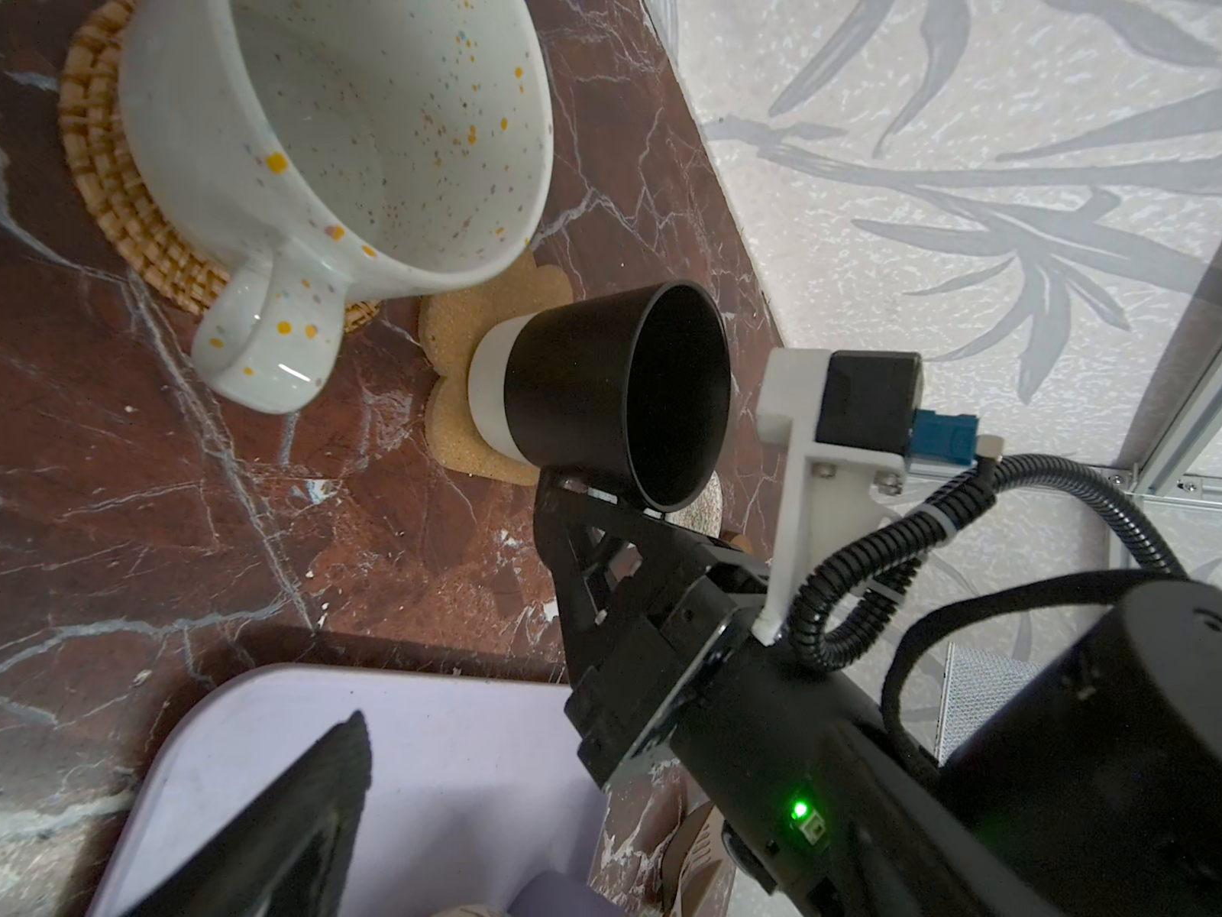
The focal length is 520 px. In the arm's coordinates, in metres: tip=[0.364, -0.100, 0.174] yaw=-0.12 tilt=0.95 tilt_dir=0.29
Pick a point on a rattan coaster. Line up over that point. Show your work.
Rattan coaster: pixel (90, 182)
Spot straight below the gripper: (237, 564)
Gap right in the image ≈ -0.029 m
Gap up in the image ≈ 0.117 m
Image right, in the arm's axes = (cos(yaw), sin(yaw)) = (cos(-0.12), sin(-0.12)) = (0.993, -0.120)
Image up, in the arm's axes = (-sin(yaw), cos(yaw)) = (0.120, 0.993)
Move = gap right × image right + gap up × image up = -0.029 × (0.993, -0.120) + 0.117 × (0.120, 0.993) = (-0.015, 0.120) m
New position = tip + move = (0.364, -0.100) + (-0.015, 0.120) = (0.349, 0.020) m
Distance to move = √((-0.015)² + 0.120²) = 0.121 m
Lined up to begin with (within 0.02 m)? 0.121 ≥ 0.02, so no
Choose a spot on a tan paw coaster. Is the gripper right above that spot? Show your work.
Tan paw coaster: pixel (449, 327)
Spot straight below the gripper: (237, 564)
Gap right in the image ≈ 0.092 m
Gap up in the image ≈ 0.088 m
Image right, in the arm's axes = (cos(yaw), sin(yaw)) = (cos(-0.12), sin(-0.12)) = (0.993, -0.120)
Image up, in the arm's axes = (-sin(yaw), cos(yaw)) = (0.120, 0.993)
Move = gap right × image right + gap up × image up = 0.092 × (0.993, -0.120) + 0.088 × (0.120, 0.993) = (0.102, 0.076) m
New position = tip + move = (0.364, -0.100) + (0.102, 0.076) = (0.466, -0.024) m
Distance to move = √(0.102² + 0.076²) = 0.127 m
Lined up (within 0.02 m)? 0.127 ≥ 0.02, so no
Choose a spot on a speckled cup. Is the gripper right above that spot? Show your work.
Speckled cup: pixel (336, 134)
Spot straight below the gripper: (237, 564)
Gap right in the image ≈ 0.038 m
Gap up in the image ≈ 0.149 m
Image right, in the arm's axes = (cos(yaw), sin(yaw)) = (cos(-0.12), sin(-0.12)) = (0.993, -0.120)
Image up, in the arm's axes = (-sin(yaw), cos(yaw)) = (0.120, 0.993)
Move = gap right × image right + gap up × image up = 0.038 × (0.993, -0.120) + 0.149 × (0.120, 0.993) = (0.056, 0.143) m
New position = tip + move = (0.364, -0.100) + (0.056, 0.143) = (0.420, 0.043) m
Distance to move = √(0.056² + 0.143²) = 0.154 m
Lined up (within 0.02 m)? 0.154 ≥ 0.02, so no
